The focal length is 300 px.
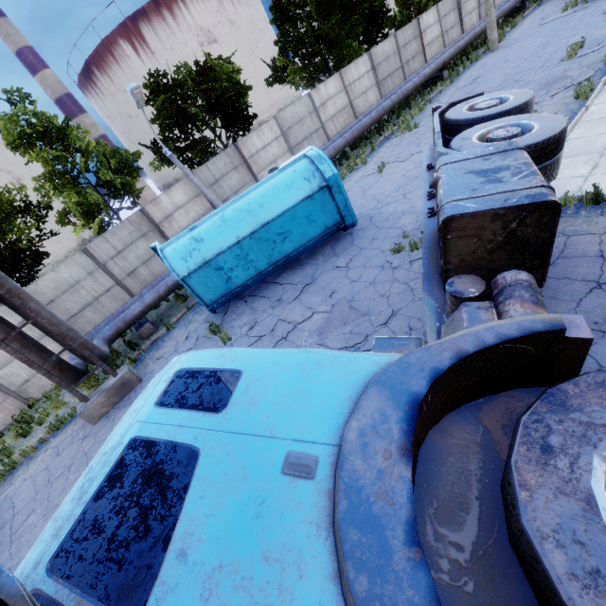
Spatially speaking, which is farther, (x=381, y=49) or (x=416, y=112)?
(x=381, y=49)

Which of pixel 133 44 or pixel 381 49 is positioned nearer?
pixel 381 49

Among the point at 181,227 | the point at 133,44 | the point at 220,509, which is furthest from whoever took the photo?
the point at 133,44

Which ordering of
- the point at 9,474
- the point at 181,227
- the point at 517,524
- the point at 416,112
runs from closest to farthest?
the point at 517,524, the point at 9,474, the point at 181,227, the point at 416,112

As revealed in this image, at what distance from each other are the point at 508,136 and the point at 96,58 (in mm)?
97246

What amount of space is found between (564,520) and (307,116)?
20.3 meters

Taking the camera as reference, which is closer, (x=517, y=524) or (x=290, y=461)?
(x=517, y=524)

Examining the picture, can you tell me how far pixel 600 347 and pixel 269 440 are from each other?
485 centimetres

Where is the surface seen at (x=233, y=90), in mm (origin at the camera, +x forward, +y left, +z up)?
(18656, 4285, 13089)

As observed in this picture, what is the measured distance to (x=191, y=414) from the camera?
195 cm

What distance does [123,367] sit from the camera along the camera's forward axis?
9594mm

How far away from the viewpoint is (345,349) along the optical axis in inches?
250

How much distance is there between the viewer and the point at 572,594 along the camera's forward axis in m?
0.98

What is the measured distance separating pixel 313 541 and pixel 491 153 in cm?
355

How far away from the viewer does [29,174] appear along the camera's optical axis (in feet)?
215

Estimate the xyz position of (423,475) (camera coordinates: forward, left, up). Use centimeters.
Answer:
(170, -68, -97)

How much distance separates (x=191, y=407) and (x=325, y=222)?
760 centimetres

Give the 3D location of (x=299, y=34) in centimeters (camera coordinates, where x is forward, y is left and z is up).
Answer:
(1841, 20, 1631)

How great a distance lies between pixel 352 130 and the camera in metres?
16.2

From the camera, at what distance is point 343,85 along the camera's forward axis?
1880 centimetres

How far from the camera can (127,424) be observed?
2.13 metres

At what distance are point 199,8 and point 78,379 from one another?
291ft

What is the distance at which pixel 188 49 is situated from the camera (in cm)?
6775
